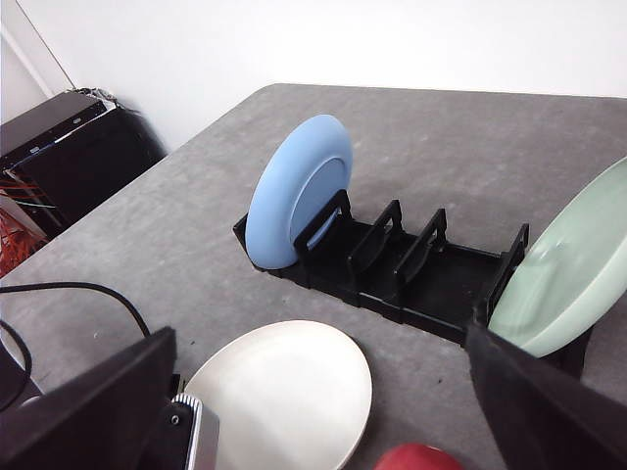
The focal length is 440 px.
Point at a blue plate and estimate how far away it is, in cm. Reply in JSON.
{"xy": [294, 191], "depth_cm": 46.6}
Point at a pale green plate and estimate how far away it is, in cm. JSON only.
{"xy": [573, 274], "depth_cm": 41.3}
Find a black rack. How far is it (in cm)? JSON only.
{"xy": [411, 269], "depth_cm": 47.6}
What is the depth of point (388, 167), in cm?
70.3
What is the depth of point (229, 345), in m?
0.50
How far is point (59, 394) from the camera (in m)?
0.09
